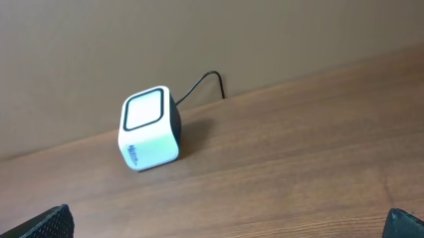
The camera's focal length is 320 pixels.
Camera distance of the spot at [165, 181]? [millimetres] 474 millimetres
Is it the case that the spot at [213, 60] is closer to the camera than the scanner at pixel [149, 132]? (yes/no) no
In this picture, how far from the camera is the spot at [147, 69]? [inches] 25.2 inches
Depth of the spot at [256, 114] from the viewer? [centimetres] 54.9 centimetres
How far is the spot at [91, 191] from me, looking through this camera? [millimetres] 528 millimetres
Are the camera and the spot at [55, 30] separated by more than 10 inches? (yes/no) yes
